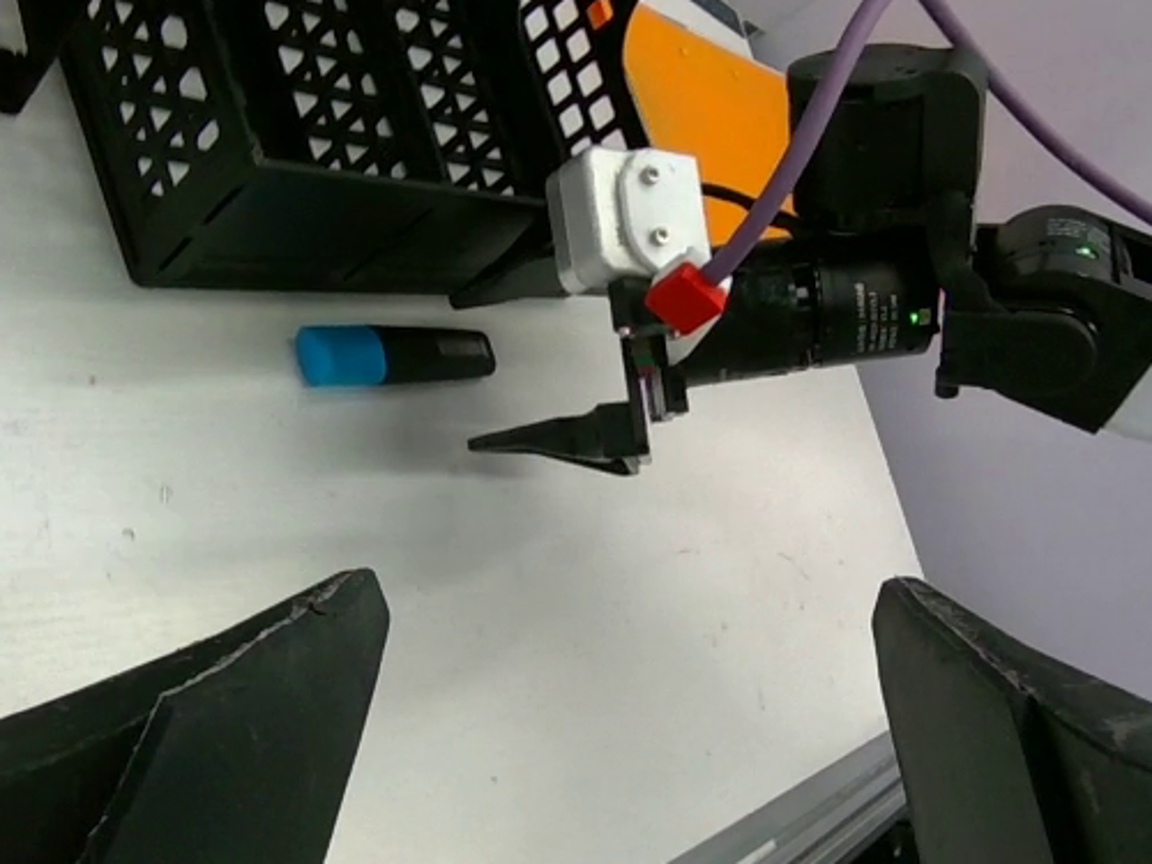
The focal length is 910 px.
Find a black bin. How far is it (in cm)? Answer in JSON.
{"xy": [319, 107], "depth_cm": 42.1}
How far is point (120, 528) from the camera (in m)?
0.30
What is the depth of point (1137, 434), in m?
0.35
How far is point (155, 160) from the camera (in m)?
0.31
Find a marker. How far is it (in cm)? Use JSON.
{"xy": [335, 353], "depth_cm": 37.4}
